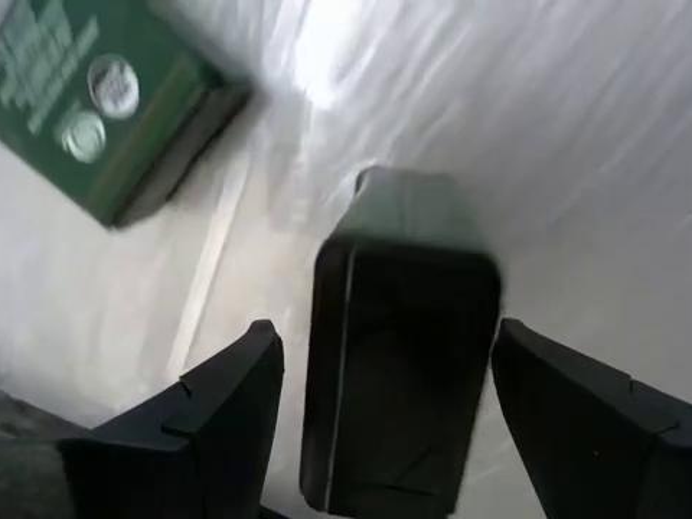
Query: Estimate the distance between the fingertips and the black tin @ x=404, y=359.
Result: 1.9 cm
